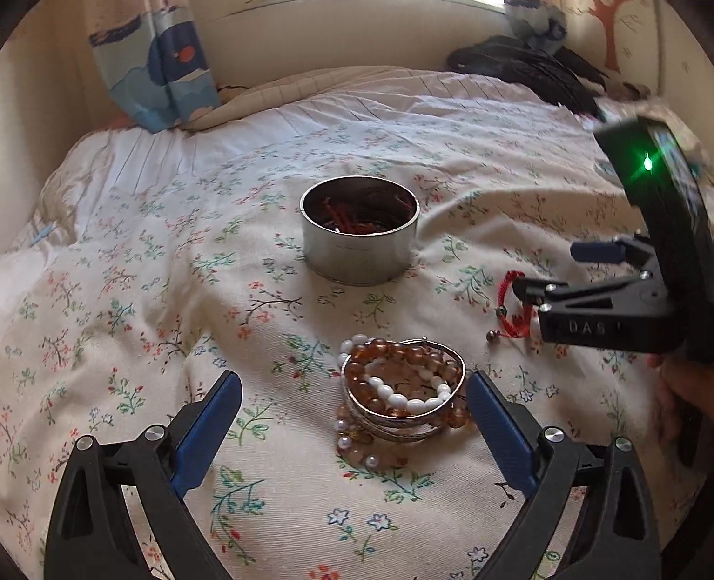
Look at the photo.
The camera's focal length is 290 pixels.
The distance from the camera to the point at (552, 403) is 125 millimeters.
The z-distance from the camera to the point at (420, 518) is 96 millimeters.
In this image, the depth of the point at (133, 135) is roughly 517 millimeters.
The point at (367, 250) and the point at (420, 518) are 171 millimeters apart.
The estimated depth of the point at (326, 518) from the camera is 95 millimeters.
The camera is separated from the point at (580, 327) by 107 millimeters.
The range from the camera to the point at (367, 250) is 205 millimeters.
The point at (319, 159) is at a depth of 390 millimeters.
